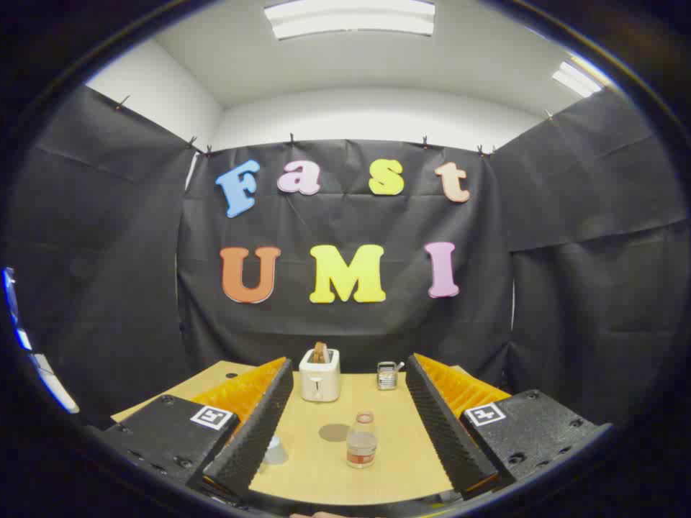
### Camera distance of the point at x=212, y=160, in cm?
Estimated at 124.7 cm.

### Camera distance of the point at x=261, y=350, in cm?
Estimated at 101.6 cm.

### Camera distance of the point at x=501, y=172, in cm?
Estimated at 111.8 cm.

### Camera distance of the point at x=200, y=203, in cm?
Estimated at 116.5 cm.

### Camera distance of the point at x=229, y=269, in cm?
Estimated at 110.6 cm.

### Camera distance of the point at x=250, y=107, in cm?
Estimated at 149.4 cm.

